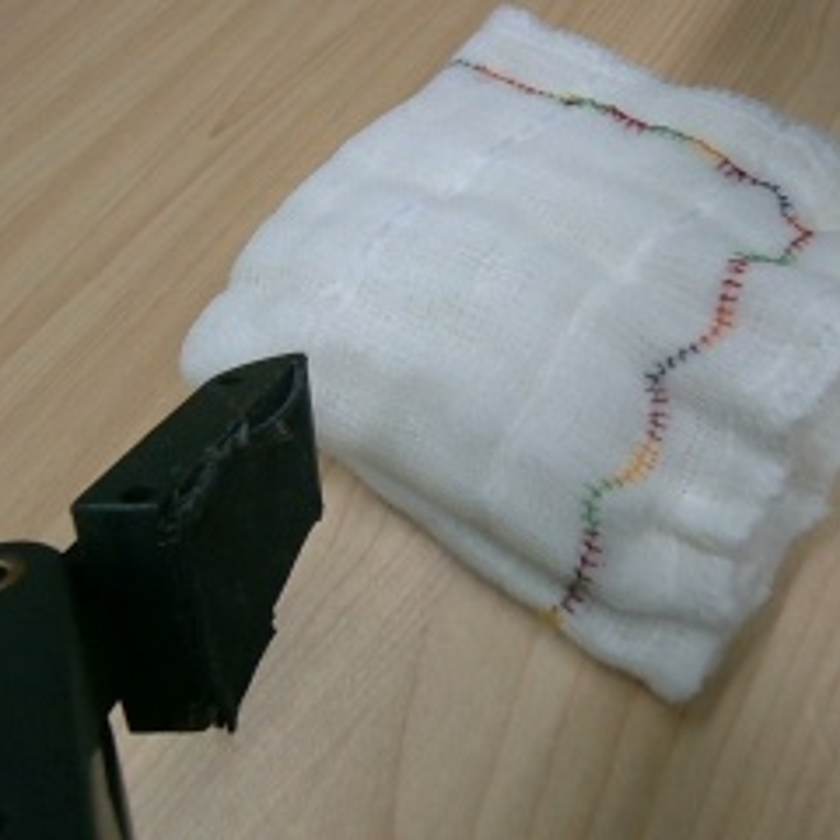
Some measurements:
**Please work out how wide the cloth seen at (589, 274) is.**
Approx. 13.7 cm

